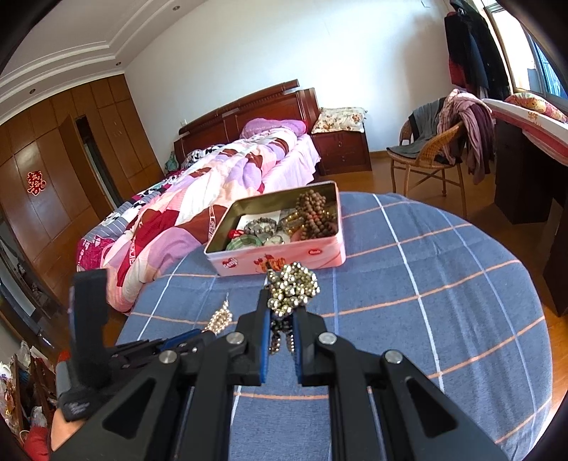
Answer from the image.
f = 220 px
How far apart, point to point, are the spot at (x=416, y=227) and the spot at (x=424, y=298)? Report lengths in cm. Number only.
12.1
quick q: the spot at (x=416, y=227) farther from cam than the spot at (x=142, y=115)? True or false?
false
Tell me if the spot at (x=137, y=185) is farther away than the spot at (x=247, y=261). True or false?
true
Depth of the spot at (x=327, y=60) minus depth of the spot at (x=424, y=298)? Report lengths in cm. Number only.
147.5
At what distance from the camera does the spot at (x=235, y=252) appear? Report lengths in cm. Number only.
29.5
